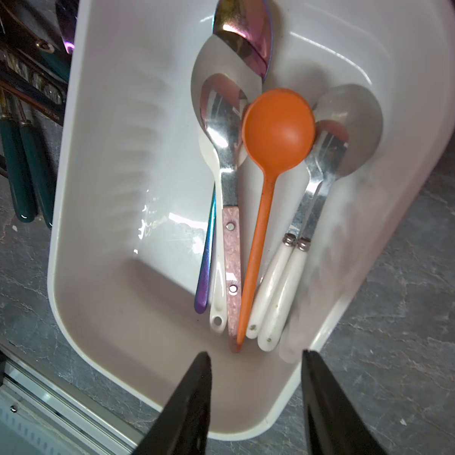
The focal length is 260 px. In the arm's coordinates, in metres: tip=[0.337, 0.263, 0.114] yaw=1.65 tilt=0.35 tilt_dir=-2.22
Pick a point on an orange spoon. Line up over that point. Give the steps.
Orange spoon: pixel (278, 124)
Where the gripper would land: (290, 274)
Offset right in the image ≈ -0.007 m
Offset up in the image ≈ 0.089 m
Image right, in the arm's axes = (cos(yaw), sin(yaw)) = (cos(1.65), sin(1.65)) = (-0.079, 0.997)
Image up, in the arm's axes = (-sin(yaw), cos(yaw)) = (-0.997, -0.079)
Move = offset right × image right + offset up × image up = -0.007 × (-0.079, 0.997) + 0.089 × (-0.997, -0.079) = (-0.088, -0.014) m
New position = tip + move = (0.337, 0.263) + (-0.088, -0.014) = (0.249, 0.249) m
Distance to move = √((-0.088)² + (-0.014)²) = 0.089 m
Already lined up (within 0.02 m)? 0.089 ≥ 0.02, so no
